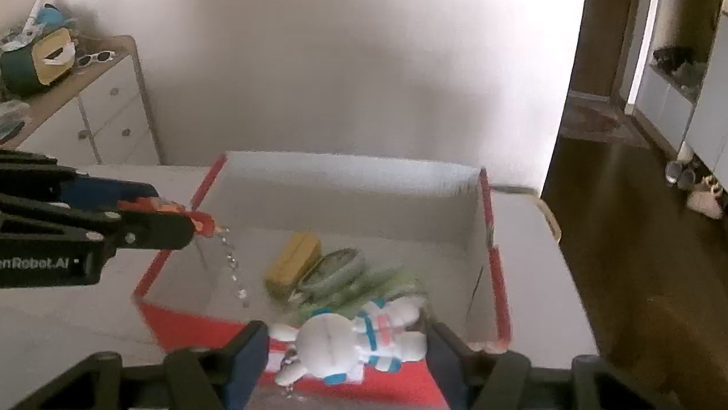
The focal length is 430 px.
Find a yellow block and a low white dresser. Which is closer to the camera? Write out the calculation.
Yellow block: at (293, 259), depth ~ 41.6 cm
Low white dresser: at (86, 107), depth ~ 90.0 cm
Depths: 41.6 < 90.0
Closer to the camera: yellow block
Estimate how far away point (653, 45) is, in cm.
200.7
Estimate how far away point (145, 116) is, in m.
1.183
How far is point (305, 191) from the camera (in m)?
0.454
